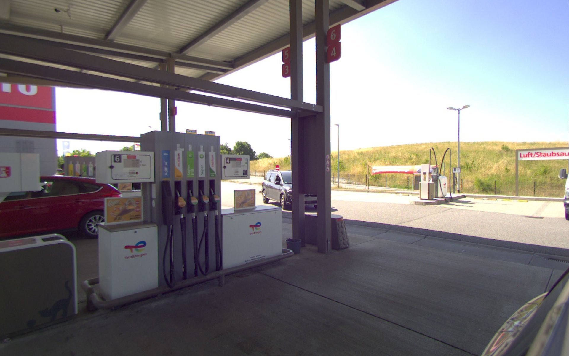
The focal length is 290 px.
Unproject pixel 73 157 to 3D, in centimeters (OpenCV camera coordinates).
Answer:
(-620, -49, 881)

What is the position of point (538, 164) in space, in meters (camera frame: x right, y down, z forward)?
(31.68, -1.17, 36.11)

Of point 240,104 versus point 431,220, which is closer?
point 240,104

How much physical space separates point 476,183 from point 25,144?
1699 inches

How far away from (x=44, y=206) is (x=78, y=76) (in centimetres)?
430

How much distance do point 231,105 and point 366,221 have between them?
5.95 meters

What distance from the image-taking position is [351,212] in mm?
11105

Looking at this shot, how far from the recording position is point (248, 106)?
5.19 metres

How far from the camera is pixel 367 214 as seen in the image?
1052 cm

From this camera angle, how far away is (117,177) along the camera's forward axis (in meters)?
3.30

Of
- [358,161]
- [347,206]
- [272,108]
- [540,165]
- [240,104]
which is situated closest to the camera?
[240,104]

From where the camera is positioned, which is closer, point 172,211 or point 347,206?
point 172,211

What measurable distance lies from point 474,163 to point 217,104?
42.2 metres

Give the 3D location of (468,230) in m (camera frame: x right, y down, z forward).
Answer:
(4.82, 1.39, 7.57)

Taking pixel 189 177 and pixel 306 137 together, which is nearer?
pixel 189 177

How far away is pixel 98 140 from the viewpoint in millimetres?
9718

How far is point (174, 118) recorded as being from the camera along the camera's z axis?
10774 millimetres

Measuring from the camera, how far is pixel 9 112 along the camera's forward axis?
73.4ft

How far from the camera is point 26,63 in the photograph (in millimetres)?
3164

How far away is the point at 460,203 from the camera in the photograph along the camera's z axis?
13186 millimetres

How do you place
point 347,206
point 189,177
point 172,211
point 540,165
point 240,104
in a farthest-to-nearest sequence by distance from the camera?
1. point 540,165
2. point 347,206
3. point 240,104
4. point 189,177
5. point 172,211

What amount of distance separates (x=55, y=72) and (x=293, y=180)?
4.21 metres

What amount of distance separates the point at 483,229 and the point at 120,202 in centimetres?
864
